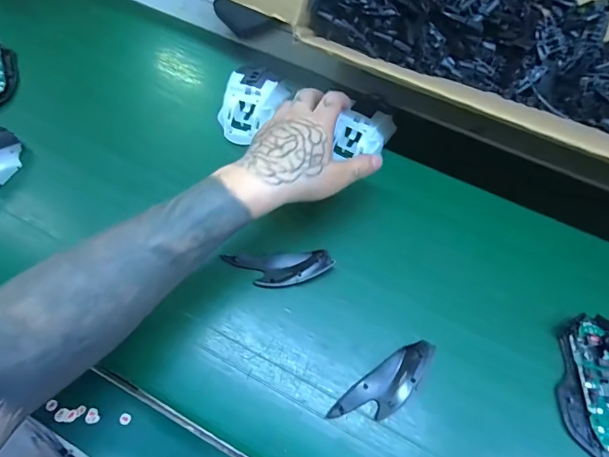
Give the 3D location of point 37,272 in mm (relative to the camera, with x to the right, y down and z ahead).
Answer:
(-171, 28, 242)

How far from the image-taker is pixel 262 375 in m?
0.319

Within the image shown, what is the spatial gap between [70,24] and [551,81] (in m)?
0.608

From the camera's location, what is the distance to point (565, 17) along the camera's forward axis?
41.0cm

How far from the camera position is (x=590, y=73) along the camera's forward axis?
418 mm

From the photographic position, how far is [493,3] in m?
0.388

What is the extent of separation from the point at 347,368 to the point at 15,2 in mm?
625

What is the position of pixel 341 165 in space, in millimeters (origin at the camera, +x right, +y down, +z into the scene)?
(31, -53, 318)

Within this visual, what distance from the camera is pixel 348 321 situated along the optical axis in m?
0.344

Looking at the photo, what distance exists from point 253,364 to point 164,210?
15.0cm

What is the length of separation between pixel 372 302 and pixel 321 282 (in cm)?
5.1

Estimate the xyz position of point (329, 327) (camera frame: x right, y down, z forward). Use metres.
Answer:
(0.023, 0.089, 0.340)

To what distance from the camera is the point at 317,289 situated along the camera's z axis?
13.96 inches

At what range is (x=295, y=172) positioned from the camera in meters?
0.294

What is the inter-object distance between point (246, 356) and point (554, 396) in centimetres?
26.2

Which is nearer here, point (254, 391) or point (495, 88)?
point (254, 391)

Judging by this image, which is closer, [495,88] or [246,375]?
[246,375]

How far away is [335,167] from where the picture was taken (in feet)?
1.033

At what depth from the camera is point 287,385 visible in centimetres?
31.6

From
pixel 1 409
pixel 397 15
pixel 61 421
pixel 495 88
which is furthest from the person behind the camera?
pixel 495 88

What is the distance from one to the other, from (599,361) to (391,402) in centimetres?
18.2

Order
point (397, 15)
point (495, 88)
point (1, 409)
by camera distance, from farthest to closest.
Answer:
point (495, 88)
point (397, 15)
point (1, 409)

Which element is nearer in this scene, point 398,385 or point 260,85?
point 398,385
